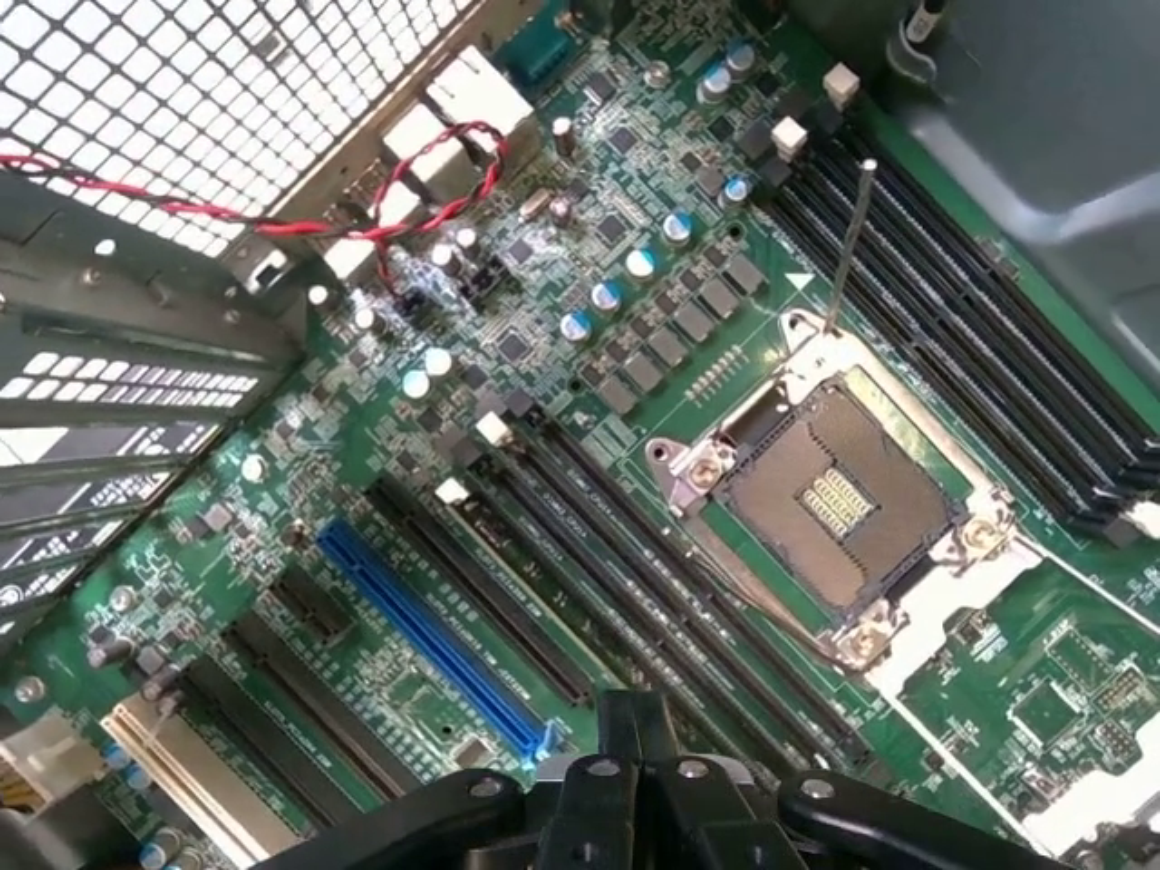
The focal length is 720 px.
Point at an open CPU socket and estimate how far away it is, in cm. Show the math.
Pixel: (834, 499)
Opposite edges: (742, 596), (935, 415)
Size in pixels = √((935 - 742)² + (596 - 415)²) = 265 px
True size ≈ 8.0 cm
Distance = focal length × true size / size in pixels = 720 × 8.0 / 265 = 21.7 cm
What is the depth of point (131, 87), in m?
0.121
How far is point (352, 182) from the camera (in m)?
0.200
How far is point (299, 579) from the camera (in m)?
0.216
